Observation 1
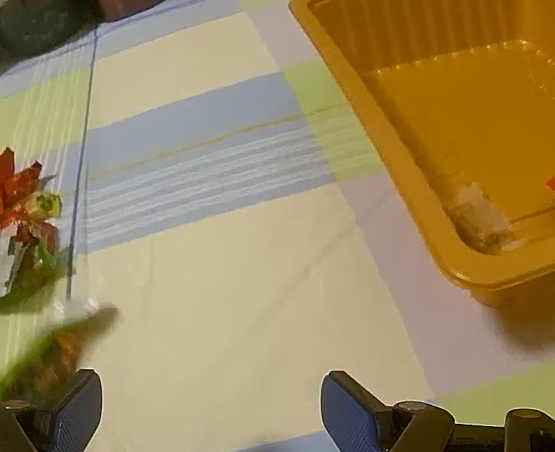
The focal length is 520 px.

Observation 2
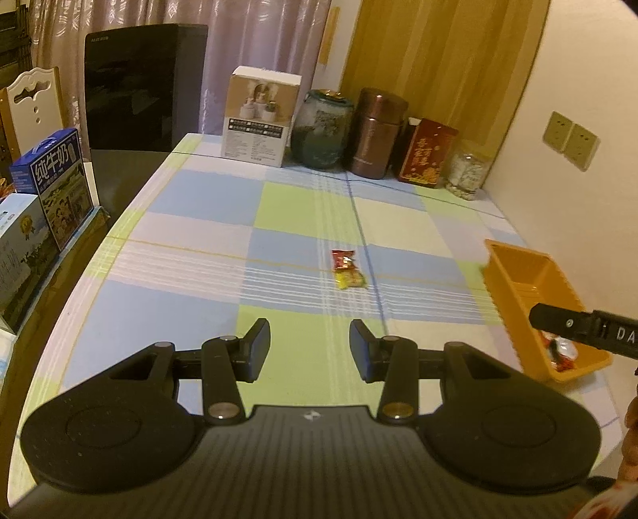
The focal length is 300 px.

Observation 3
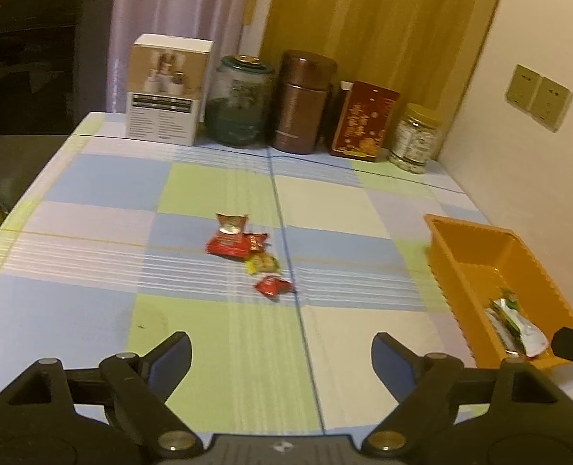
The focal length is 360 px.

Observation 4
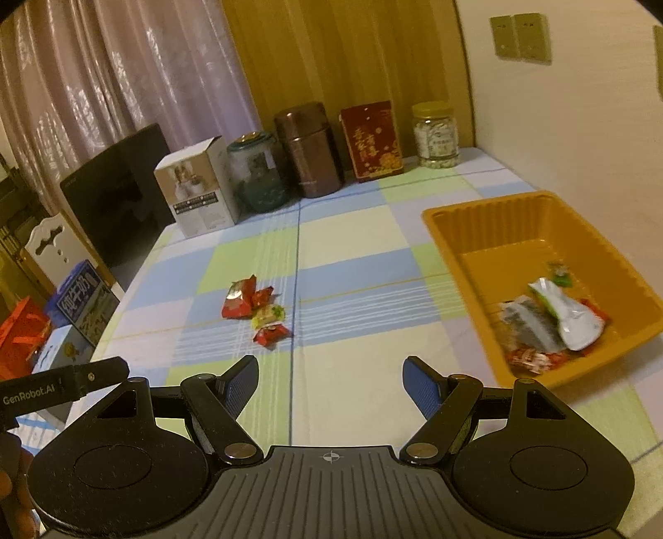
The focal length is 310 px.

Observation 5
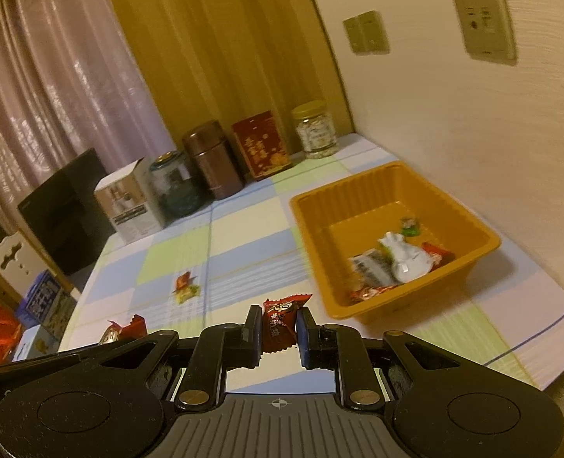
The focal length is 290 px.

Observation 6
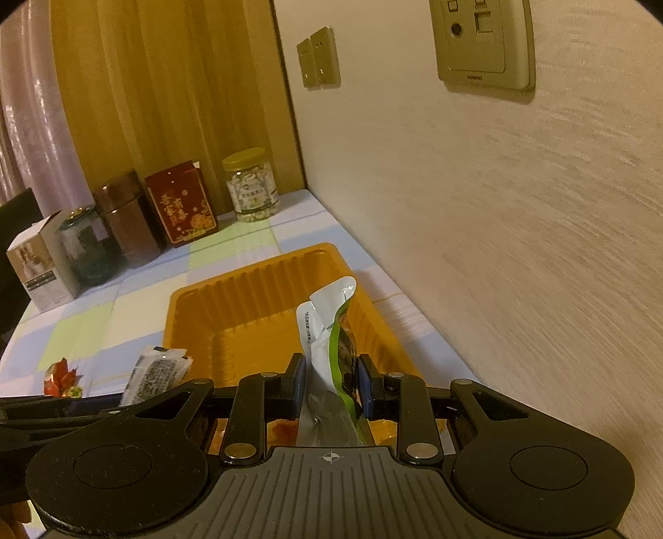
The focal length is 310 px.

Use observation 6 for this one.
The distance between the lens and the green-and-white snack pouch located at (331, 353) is 127mm.
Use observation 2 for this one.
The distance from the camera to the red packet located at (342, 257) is 418mm.
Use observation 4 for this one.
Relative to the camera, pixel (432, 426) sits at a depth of 66mm.
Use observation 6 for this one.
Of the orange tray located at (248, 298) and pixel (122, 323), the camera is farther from pixel (122, 323).
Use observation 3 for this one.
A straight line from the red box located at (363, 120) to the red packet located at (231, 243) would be 420mm long.
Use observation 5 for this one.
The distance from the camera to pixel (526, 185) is 266mm.
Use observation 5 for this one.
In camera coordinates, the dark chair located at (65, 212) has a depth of 833mm.
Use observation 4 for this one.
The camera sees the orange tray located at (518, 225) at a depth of 368mm.
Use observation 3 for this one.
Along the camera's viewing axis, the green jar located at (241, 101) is 619mm out.
